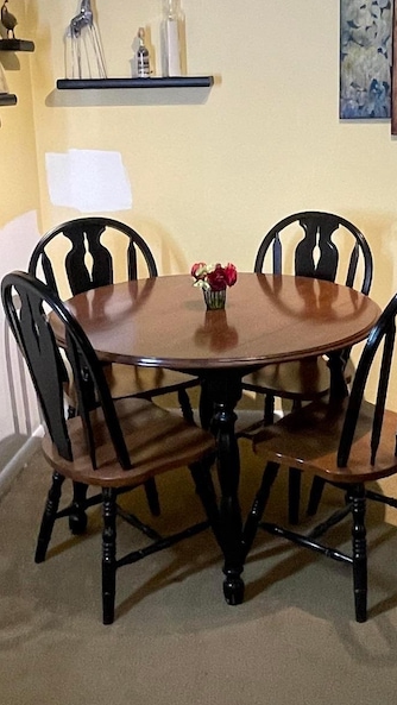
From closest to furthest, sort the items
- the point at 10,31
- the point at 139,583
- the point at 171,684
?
1. the point at 171,684
2. the point at 139,583
3. the point at 10,31

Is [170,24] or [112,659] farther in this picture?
[170,24]

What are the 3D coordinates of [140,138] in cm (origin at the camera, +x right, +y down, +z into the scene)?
(-23, -85, 345)

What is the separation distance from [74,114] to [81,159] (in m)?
0.18

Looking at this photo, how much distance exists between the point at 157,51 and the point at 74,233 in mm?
802

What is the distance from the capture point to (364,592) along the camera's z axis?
2348mm

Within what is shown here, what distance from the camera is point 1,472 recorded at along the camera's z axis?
10.6 feet

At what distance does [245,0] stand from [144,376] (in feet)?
4.92

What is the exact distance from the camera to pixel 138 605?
2.50 meters

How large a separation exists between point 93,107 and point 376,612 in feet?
7.11

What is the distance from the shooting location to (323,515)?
9.60 feet

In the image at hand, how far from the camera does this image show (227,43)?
3305 mm

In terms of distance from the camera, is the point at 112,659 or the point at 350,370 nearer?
the point at 112,659

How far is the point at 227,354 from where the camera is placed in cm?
224

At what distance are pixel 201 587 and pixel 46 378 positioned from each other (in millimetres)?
770

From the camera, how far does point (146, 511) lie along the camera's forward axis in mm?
2994

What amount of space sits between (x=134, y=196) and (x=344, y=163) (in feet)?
2.78

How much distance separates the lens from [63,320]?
2.14m

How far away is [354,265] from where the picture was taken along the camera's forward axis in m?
3.08

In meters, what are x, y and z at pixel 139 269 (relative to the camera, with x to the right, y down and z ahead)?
(-0.24, -0.34, 3.59)

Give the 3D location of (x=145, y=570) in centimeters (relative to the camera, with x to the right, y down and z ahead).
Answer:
(-16, 65, 267)

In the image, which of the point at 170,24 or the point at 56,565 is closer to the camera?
the point at 56,565

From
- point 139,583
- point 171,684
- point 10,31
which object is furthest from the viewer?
point 10,31
